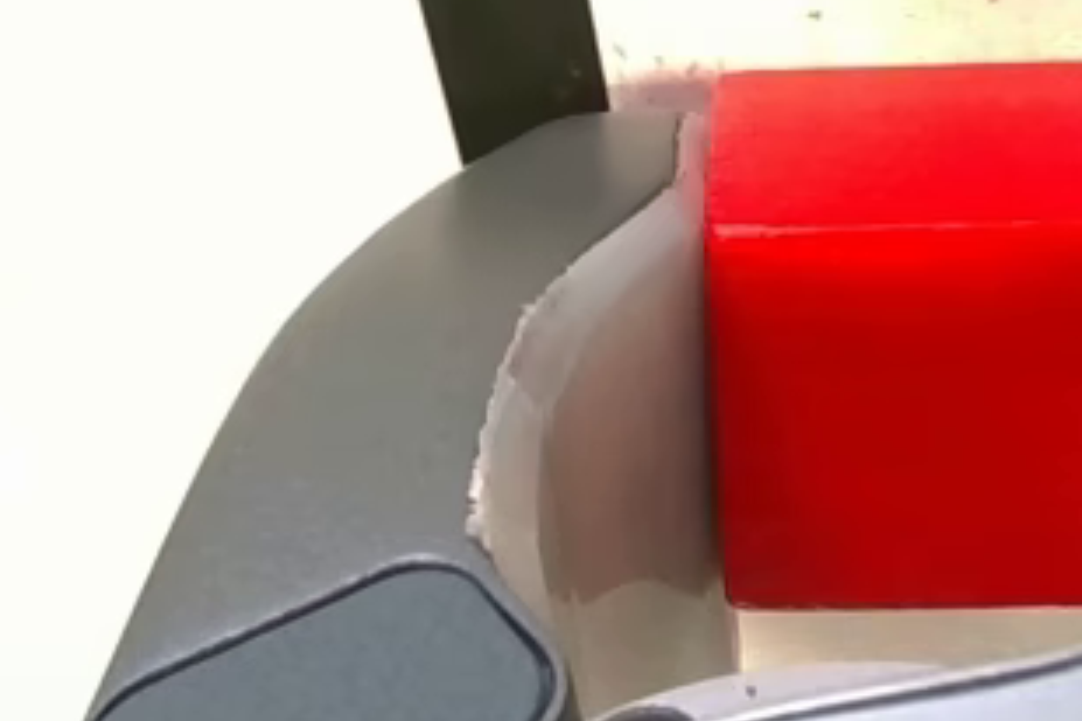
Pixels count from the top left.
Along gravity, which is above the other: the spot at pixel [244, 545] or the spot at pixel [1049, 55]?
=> The spot at pixel [244, 545].
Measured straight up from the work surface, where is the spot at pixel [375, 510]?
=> 7.8 cm.
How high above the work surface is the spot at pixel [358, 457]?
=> 7.4 cm.
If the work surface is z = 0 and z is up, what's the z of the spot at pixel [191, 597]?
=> 8.4 cm.
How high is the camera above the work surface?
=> 13.6 cm.
